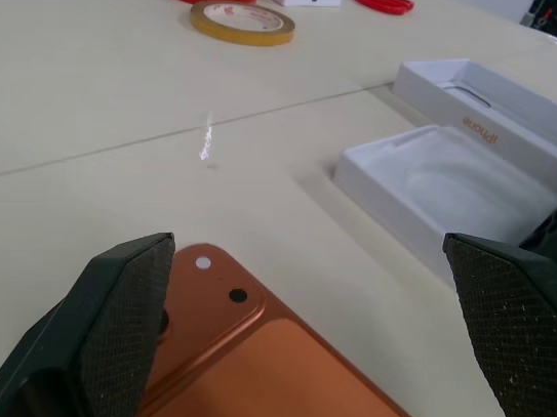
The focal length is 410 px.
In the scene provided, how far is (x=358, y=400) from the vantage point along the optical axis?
13.0cm

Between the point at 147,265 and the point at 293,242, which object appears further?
the point at 293,242

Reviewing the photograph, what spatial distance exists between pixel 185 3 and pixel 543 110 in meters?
0.370

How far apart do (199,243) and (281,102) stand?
0.164m

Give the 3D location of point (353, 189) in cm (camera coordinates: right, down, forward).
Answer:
(4.2, -1.1, 22.5)

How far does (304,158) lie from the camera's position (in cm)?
24.9

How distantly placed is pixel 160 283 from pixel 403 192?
7.10 inches

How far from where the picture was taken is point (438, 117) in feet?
1.058

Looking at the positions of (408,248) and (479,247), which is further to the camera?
(408,248)

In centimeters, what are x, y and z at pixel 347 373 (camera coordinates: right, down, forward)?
(2.3, 5.6, 13.7)

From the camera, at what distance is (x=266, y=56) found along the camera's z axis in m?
0.365

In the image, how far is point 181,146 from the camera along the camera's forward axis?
235 mm

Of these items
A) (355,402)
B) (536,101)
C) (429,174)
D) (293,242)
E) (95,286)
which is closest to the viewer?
(95,286)

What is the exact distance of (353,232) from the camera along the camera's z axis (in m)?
0.206

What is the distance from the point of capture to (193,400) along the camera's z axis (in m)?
0.121

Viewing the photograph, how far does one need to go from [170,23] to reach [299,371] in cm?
36.2

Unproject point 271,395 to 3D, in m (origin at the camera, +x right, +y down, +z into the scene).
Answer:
(-0.002, 0.059, 0.126)

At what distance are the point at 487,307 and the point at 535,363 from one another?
0.017 m

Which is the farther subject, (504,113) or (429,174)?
(504,113)

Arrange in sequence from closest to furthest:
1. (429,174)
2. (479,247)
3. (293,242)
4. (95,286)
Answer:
(95,286) → (479,247) → (293,242) → (429,174)

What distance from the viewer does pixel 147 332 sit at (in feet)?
0.269

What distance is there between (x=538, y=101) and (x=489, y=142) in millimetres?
94

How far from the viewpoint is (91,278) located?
0.230ft
